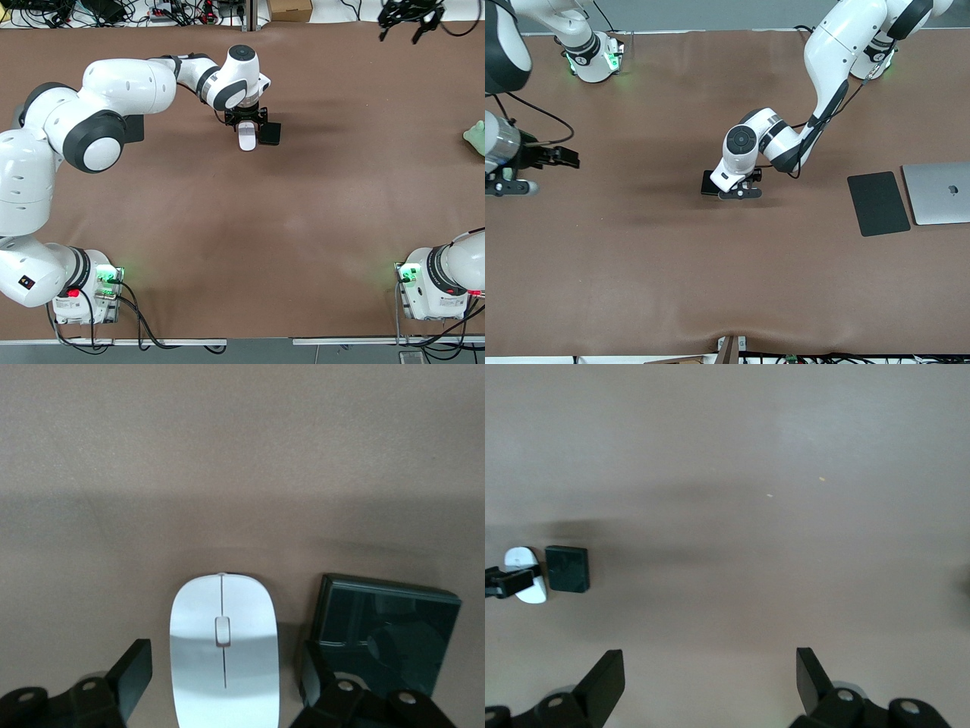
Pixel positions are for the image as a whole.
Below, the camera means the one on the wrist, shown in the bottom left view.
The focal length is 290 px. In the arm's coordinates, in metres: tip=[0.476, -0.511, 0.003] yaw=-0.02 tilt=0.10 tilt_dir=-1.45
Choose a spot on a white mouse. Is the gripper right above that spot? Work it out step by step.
White mouse: pixel (221, 648)
Spot straight below the gripper: (226, 660)
Error right in the image ≈ 0.000 m
Error up in the image ≈ 0.017 m
Image right, in the arm's axes = (cos(yaw), sin(yaw)) = (cos(-0.02), sin(-0.02)) = (1.000, -0.020)
Image up, in the arm's axes = (-sin(yaw), cos(yaw)) = (0.020, 1.000)
Move = error right × image right + error up × image up = 0.000 × (1.000, -0.020) + 0.017 × (0.020, 1.000) = (0.000, 0.017) m
New position = tip + move = (0.476, -0.511) + (0.000, 0.017) = (0.476, -0.494) m
Length of the move = √(0.000² + 0.017²) = 0.017 m
Lined up (within 0.02 m)? 0.017 < 0.02, so yes
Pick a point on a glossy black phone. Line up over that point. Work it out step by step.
Glossy black phone: pixel (388, 631)
Spot straight below the gripper: (226, 660)
Error right in the image ≈ 0.090 m
Error up in the image ≈ 0.016 m
Image right, in the arm's axes = (cos(yaw), sin(yaw)) = (cos(-0.02), sin(-0.02)) = (1.000, -0.020)
Image up, in the arm's axes = (-sin(yaw), cos(yaw)) = (0.020, 1.000)
Move = error right × image right + error up × image up = 0.090 × (1.000, -0.020) + 0.016 × (0.020, 1.000) = (0.090, 0.014) m
New position = tip + move = (0.476, -0.511) + (0.090, 0.014) = (0.566, -0.497) m
Length of the move = √(0.090² + 0.014²) = 0.091 m
Lined up before the move (within 0.02 m)? 0.091 ≥ 0.02, so no
